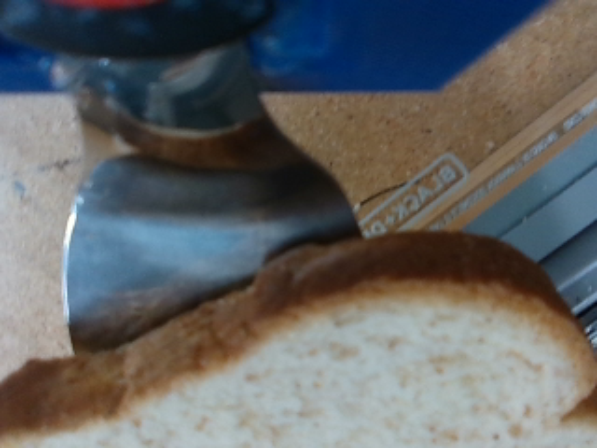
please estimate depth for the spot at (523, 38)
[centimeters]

22.0

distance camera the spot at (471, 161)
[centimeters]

23.9

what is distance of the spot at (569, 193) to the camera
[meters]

0.171

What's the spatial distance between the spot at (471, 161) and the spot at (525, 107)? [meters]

0.029

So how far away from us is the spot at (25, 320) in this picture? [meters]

0.263

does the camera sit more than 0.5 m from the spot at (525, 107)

No.

